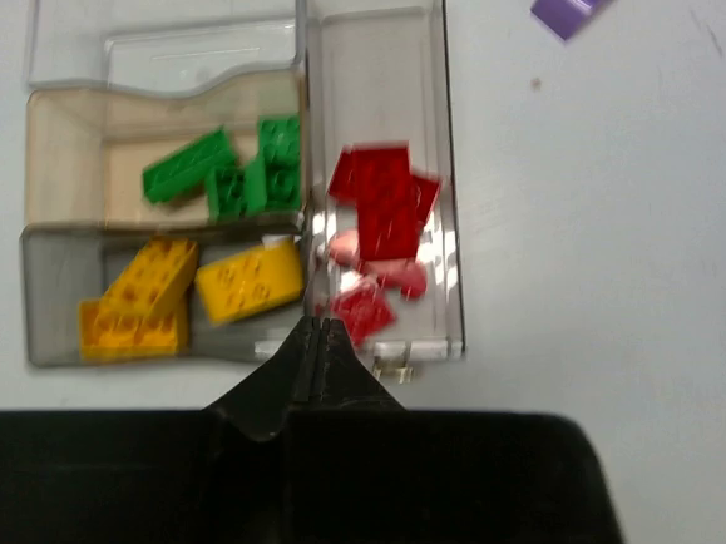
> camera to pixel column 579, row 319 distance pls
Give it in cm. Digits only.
30.9
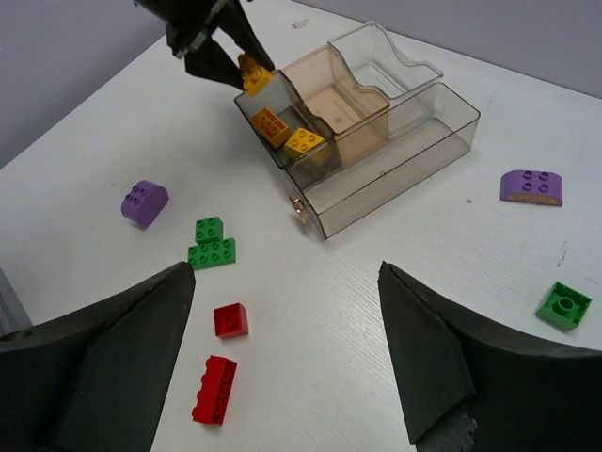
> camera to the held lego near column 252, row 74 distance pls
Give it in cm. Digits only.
41.7
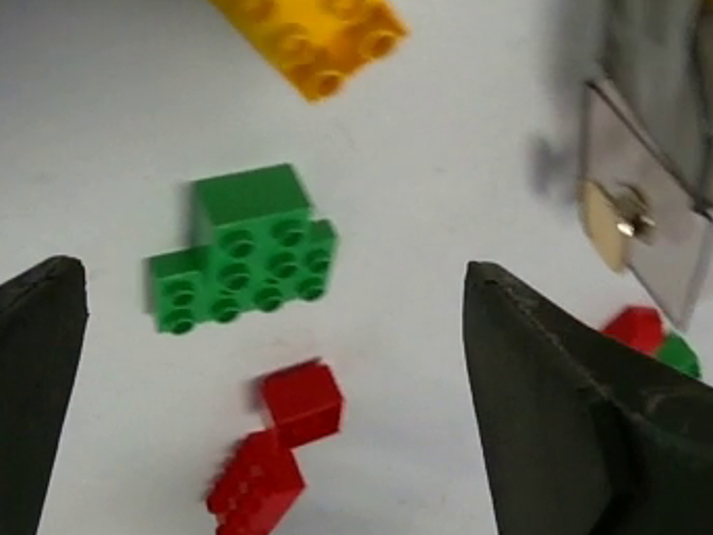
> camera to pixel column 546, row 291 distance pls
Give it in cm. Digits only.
40.4
